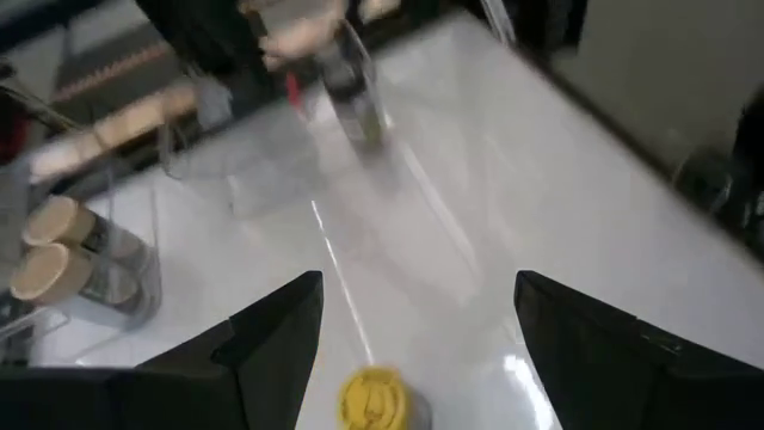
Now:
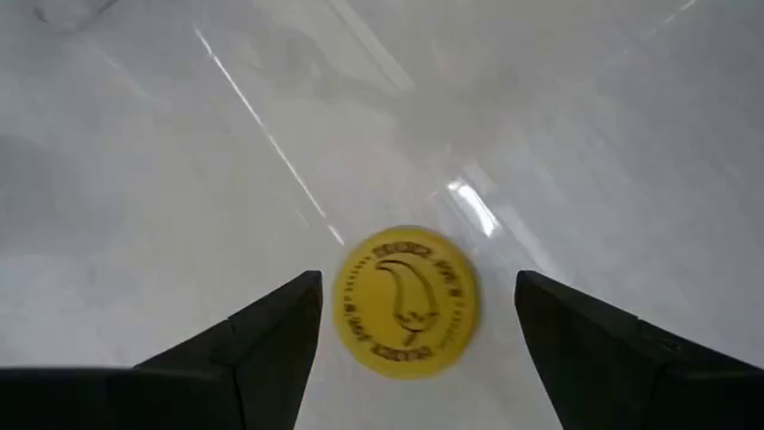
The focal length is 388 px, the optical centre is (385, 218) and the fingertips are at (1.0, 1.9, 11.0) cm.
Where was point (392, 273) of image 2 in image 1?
[368, 389]
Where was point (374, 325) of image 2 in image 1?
[353, 414]
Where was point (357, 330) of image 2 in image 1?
[344, 415]
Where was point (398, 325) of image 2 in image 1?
[363, 416]
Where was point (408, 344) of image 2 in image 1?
[366, 428]
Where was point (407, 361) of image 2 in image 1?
out of view
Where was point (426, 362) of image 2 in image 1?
out of view
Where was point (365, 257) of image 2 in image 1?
[357, 377]
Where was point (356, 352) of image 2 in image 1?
[341, 429]
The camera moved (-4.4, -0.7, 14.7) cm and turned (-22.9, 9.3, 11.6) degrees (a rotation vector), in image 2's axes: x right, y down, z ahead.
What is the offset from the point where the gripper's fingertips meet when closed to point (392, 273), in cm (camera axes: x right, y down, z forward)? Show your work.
In image 1: (368, 389)
Lens distortion: small
Corrected for the turn = (368, 389) rotated by (22.9, -9.3, -11.6) degrees = (325, 232)
Shift in x = 325 − 392 = -67 px
Pixels from centre = 325 − 385 = -60 px
Depth = (focal length × move right − pixels from centre × move ahead) / shift = (388 × (-4.4) − (-60) × 14.7) / (-67) = (-1707.2 − (-882)) / (-67) = -825.2 / (-67) = 12.3 cm
Right of the camera = (x − centre x) × depth / focal length = (392 − 385) × 12.3 / 388 = 0.2 cm
Down from the camera = (y − centre y) × depth / focal length = (273 − 218) × 12.3 / 388 = 1.7 cm
From the fingertips = (right, down, depth) − fingertips = (0.2, 1.7, 12.3) − (1.0, 1.9, 11.0) = (-0.8, -0.2, 1.3) cm
Would closing now pinch that exact spot? maybe
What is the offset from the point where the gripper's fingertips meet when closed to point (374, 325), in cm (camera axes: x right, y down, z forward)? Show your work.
In image 1: (353, 414)
Lens distortion: small
Corrected for the turn = (353, 414) rotated by (22.9, -9.3, -11.6) degrees = (317, 255)
Shift in y = 255 − 325 = -70 px
Pixels from centre = 255 − 218 = 37 px
Depth = (focal length × move down − pixels from centre × move ahead) / shift = (388 × (-0.7) − 37 × 14.7) / (-70) = (-271.6 − 543.9) / (-70) = -815.5 / (-70) = 11.7 cm
Right of the camera = (x − centre x) × depth / focal length = (374 − 385) × 11.7 / 388 = -0.3 cm
Down from the camera = (y − centre y) × depth / focal length = (325 − 218) × 11.7 / 388 = 3.2 cm
From the fingertips = (right, down, depth) − fingertips = (-0.3, 3.2, 11.7) − (1.0, 1.9, 11.0) = (-1.3, 1.3, 0.7) cm
Would closing now pinch that exact spot? maybe
